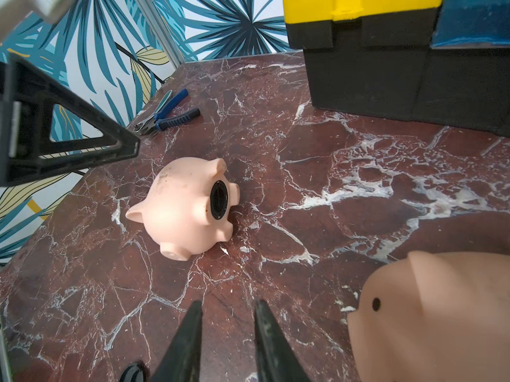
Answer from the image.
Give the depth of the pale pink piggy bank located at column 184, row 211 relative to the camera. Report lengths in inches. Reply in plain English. Approximately 8.8 inches.
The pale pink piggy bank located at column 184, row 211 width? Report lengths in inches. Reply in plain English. 4.1 inches or so.
